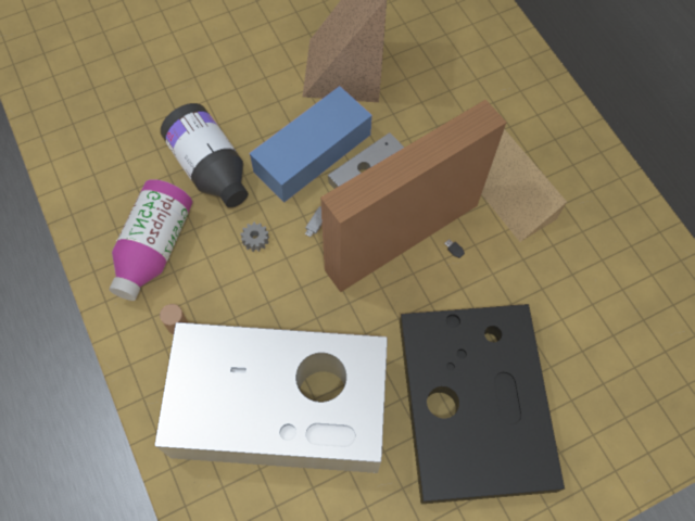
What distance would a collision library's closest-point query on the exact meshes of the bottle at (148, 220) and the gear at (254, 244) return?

~6 cm

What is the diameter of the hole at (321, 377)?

~5 cm

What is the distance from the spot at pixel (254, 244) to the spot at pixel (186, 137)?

~15 cm

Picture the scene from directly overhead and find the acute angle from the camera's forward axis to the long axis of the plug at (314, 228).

~28°

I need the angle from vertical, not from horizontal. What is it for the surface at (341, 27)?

~28°

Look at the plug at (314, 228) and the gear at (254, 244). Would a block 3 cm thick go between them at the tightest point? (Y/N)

Y

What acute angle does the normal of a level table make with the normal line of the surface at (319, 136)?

~0°

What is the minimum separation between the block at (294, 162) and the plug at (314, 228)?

~3 cm

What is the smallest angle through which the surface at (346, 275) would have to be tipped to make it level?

~90°

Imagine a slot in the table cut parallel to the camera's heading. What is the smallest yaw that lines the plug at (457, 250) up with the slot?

~43°

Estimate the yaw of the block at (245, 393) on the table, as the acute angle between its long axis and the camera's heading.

~87°

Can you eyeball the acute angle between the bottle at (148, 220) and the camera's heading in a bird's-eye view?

~16°

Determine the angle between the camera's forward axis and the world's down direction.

~24°

